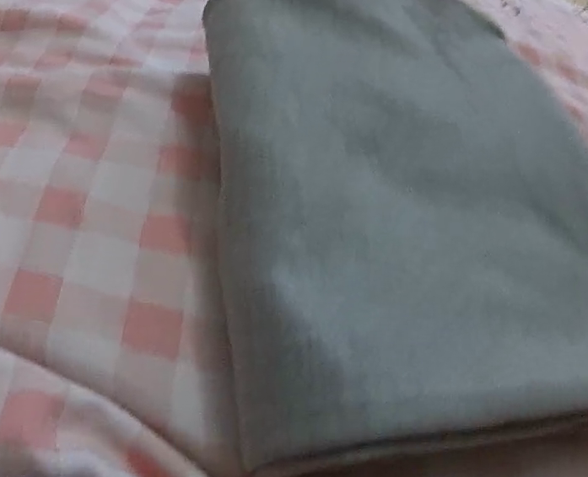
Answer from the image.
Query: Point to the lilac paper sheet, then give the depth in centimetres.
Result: I don't see any lilac paper sheet in this image.
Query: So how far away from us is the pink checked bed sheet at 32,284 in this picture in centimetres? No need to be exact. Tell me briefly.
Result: Roughly 14 cm.
